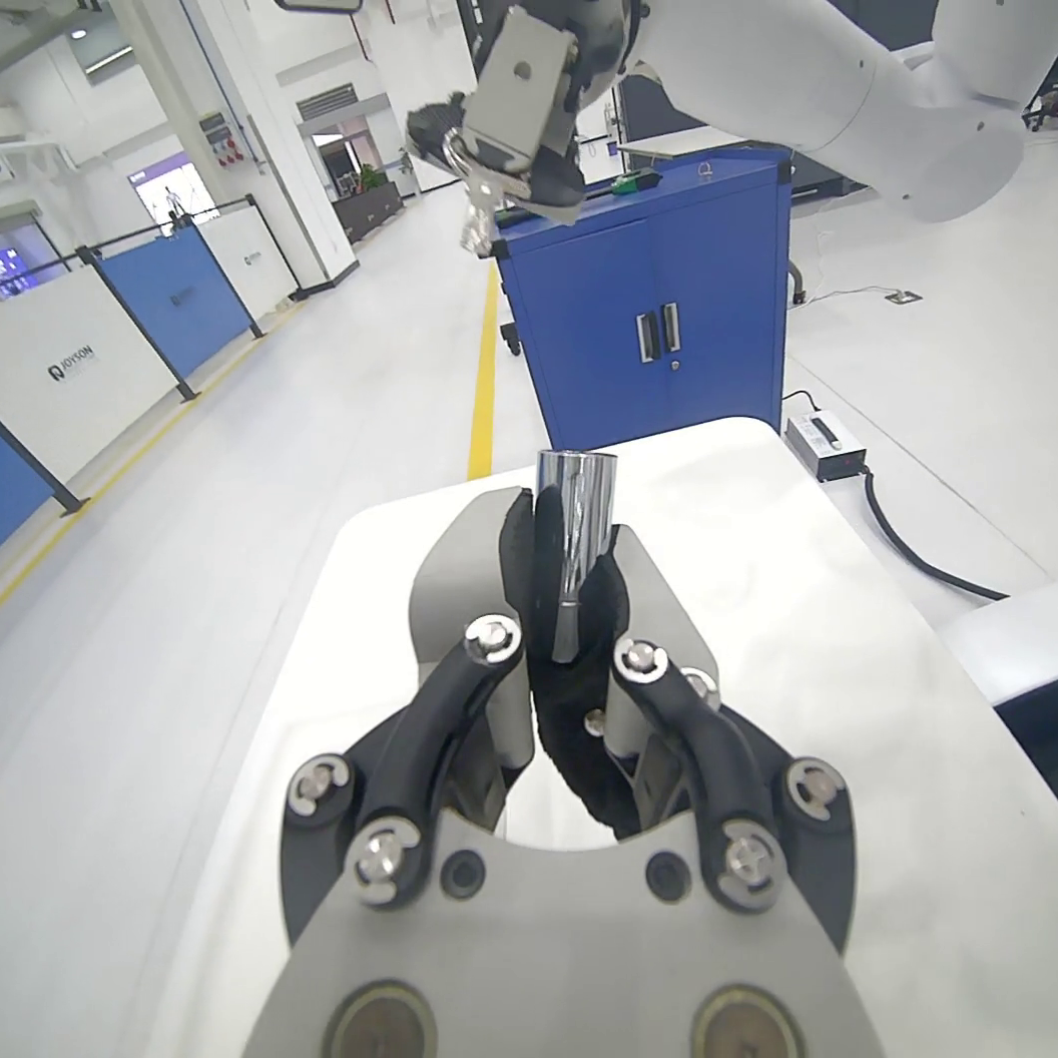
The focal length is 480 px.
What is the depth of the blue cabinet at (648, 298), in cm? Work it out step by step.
True size ≈ 61.9 cm
Edge pixels: (513, 314), (786, 282)
Size in pixels = √((786 − 513)² + (314 − 282)²) = 275 px
Distance from the camera = focal length × true size / size in pixels = 480 × 61.9 / 275 = 108.0 cm
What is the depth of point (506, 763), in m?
0.09
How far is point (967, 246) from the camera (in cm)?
242.8
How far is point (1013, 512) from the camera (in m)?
1.16
